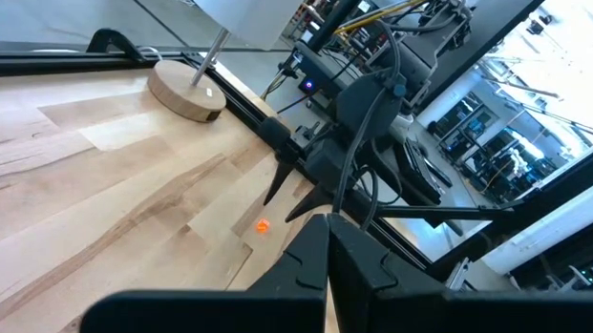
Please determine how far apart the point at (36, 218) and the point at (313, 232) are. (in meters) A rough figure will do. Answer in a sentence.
Going straight from the point at (36, 218) to the point at (313, 232) covers 0.31 m.
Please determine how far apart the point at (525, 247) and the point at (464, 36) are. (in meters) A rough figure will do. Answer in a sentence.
Going straight from the point at (525, 247) to the point at (464, 36) covers 3.93 m.
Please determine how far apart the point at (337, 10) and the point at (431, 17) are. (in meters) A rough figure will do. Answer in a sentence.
Going straight from the point at (337, 10) to the point at (431, 17) covers 0.49 m.
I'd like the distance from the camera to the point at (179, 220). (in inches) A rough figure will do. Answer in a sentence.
The point at (179, 220) sits 15 in from the camera.
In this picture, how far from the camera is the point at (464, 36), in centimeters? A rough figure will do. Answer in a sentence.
The z-distance from the camera to the point at (464, 36) is 54 cm.
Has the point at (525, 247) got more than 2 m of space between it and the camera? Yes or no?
yes
